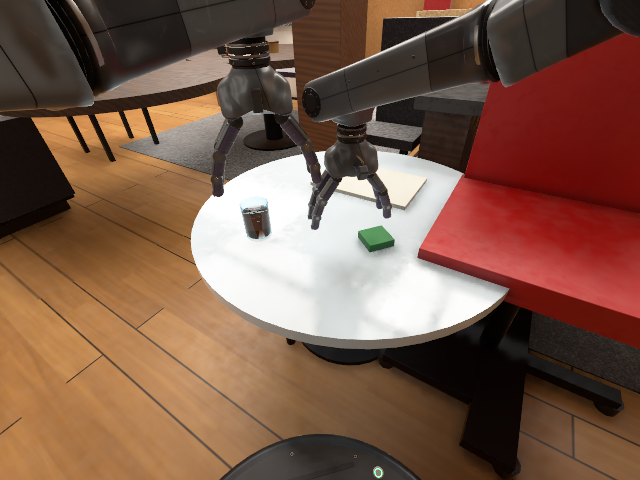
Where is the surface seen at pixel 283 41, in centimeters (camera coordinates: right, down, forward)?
(-46.3, -252.0, 384.8)

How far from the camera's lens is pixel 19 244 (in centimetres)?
172.1

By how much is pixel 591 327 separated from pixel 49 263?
7.143ft

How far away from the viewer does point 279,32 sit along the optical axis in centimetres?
381.3

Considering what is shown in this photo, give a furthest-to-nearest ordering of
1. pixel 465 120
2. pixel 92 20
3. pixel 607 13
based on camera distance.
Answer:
1. pixel 465 120
2. pixel 607 13
3. pixel 92 20

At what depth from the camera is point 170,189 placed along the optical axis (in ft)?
7.214

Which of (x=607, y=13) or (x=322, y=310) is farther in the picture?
(x=322, y=310)

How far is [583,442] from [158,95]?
6.399 ft

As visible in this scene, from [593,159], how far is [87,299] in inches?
75.50

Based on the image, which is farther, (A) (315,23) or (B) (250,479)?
(A) (315,23)

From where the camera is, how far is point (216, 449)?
882mm

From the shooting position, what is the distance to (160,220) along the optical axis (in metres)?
1.872

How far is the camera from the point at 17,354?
45.45 inches

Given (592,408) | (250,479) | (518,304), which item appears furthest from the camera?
(592,408)

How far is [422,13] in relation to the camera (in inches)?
101.94

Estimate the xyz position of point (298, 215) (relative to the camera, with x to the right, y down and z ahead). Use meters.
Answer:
(-0.064, -0.073, 0.905)

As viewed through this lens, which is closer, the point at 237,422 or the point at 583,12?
the point at 583,12

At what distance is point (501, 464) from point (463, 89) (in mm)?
1232

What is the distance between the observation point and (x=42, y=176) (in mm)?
1771

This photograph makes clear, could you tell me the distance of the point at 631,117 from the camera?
716mm

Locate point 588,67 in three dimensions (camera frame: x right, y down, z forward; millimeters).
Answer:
(630, -405, 711)

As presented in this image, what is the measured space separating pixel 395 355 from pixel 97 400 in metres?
1.004

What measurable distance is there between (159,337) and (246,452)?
57.6 centimetres
